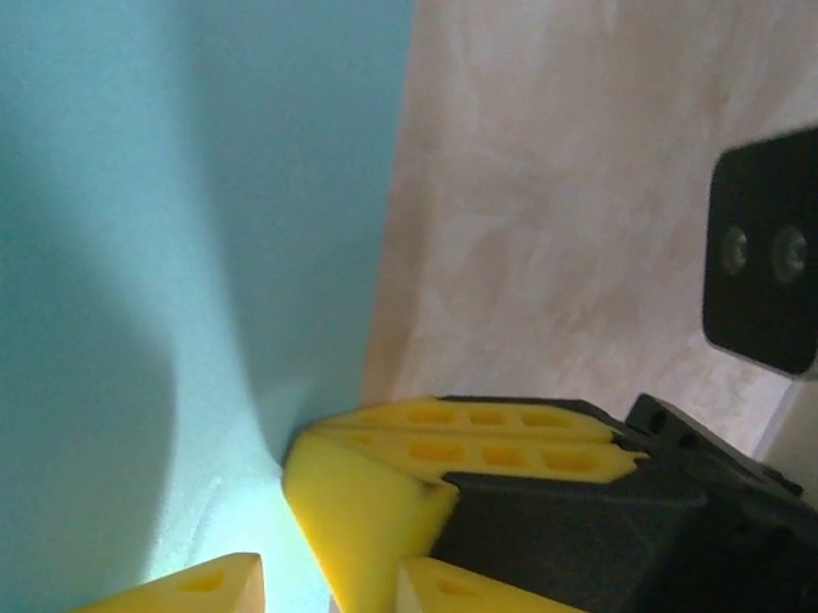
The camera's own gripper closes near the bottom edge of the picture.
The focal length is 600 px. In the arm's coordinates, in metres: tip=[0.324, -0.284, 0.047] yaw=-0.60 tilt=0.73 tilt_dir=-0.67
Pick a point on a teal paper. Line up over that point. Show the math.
Teal paper: at (118, 203)
Spot straight below the gripper: (220, 483)
Error right in the picture: about -0.011 m
Error up in the picture: about 0.055 m
Picture right, in the arm's axes = (cos(yaw), sin(yaw)) = (cos(-0.60), sin(-0.60)) = (0.825, -0.565)
Picture up, in the arm's axes = (-sin(yaw), cos(yaw)) = (0.565, 0.825)
Move = error right * picture right + error up * picture up = -0.011 * (0.825, -0.565) + 0.055 * (0.565, 0.825) = (0.022, 0.052) m
Target = tip + move = (0.324, -0.284) + (0.022, 0.052) = (0.346, -0.232) m
Distance to move = sqrt(0.022^2 + 0.052^2) = 0.056 m
Lined up to begin with (within 0.02 m)? 0.056 >= 0.02, so no
